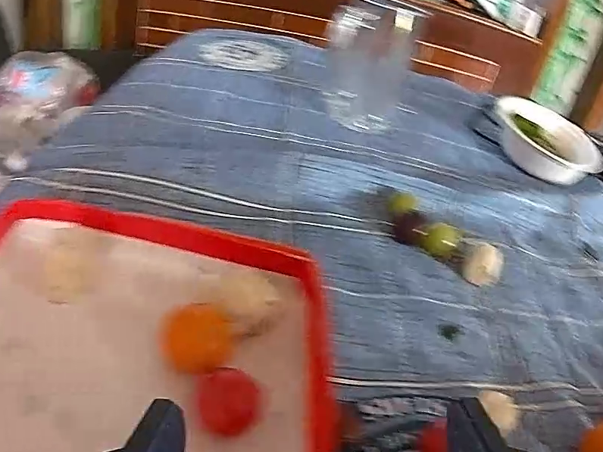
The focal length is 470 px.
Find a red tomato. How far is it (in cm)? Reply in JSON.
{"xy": [230, 397], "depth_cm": 20.0}
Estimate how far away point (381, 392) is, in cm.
25.5
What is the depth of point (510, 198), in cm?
41.3
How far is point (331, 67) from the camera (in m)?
0.434
